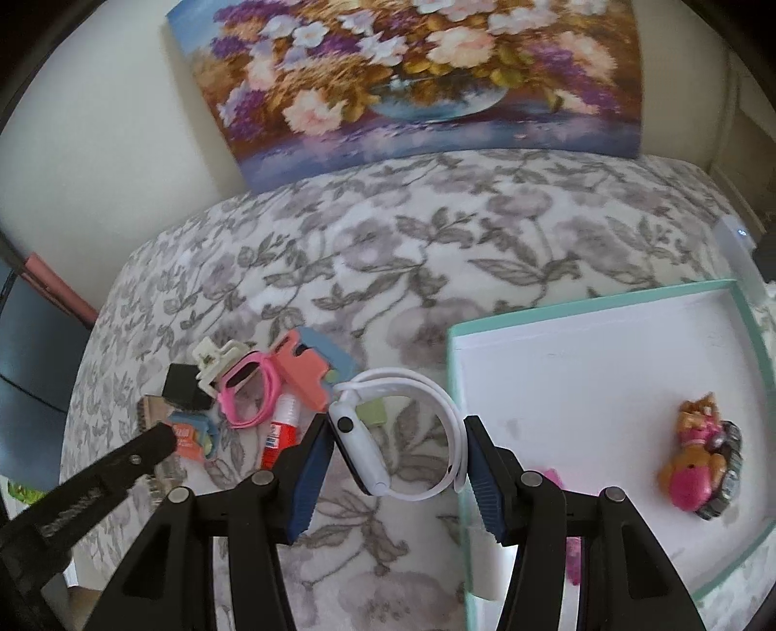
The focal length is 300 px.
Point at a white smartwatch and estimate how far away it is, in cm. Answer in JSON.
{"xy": [359, 450], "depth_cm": 10.2}
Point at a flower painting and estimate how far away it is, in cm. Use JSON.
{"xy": [483, 92], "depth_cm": 25.0}
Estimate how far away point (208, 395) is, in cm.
24.0
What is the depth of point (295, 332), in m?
0.227
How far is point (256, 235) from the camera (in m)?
0.345
